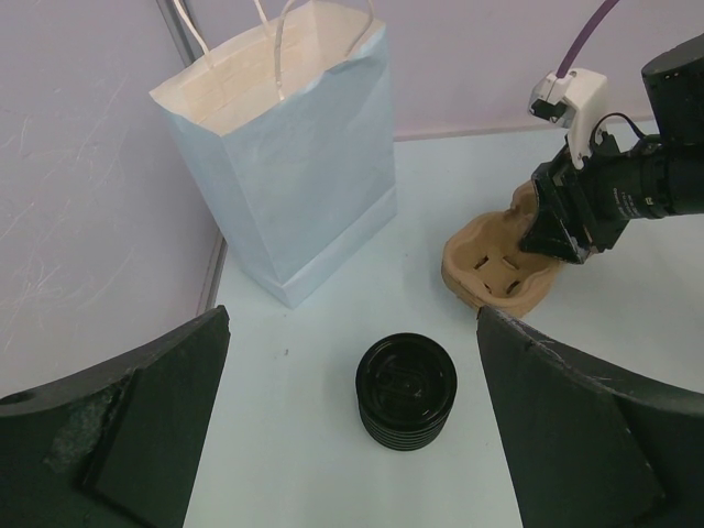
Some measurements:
I'm aiming for the light blue paper bag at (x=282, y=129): left or right from here? Answer: Left.
How much space is there between your fingertips and the brown pulp cup carrier? Roughly is fine. Answer: 383 millimetres.
Distance of the light blue paper bag from the lens? Roughly is fine. Answer: 365 millimetres.
